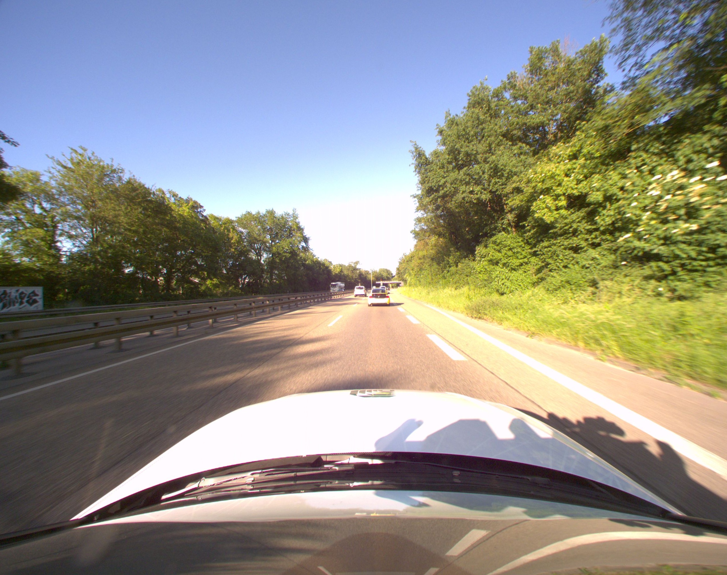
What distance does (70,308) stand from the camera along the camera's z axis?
59.8 feet

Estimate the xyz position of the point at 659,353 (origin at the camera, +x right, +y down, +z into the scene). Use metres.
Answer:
(5.09, 1.17, 4.75)

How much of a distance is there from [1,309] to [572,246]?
100 ft

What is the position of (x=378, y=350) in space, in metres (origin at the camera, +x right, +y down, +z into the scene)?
(0.24, 1.54, 6.59)

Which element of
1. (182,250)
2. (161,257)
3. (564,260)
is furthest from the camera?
(182,250)

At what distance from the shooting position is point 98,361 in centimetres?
589

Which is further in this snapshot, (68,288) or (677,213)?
(68,288)

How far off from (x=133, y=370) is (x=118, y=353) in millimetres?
2315

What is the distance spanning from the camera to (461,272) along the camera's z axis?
28.6 m

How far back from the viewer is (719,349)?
425 cm

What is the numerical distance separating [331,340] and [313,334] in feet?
4.11

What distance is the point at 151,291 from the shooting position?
92.8 ft

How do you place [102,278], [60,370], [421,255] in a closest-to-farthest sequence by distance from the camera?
[60,370] → [102,278] → [421,255]

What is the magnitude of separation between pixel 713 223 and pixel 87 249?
3565 centimetres

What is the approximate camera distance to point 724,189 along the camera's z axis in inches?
307

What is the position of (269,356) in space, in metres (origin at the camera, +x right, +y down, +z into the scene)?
(-2.17, 1.53, 5.97)

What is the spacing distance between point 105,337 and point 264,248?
57.4 meters

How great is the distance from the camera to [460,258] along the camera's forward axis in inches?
1153

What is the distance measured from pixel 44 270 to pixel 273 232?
4436 cm

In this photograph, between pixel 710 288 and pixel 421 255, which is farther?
pixel 421 255

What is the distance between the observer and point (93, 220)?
951 inches

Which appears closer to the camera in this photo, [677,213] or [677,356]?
[677,356]

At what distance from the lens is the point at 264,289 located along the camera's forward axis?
54.9 metres
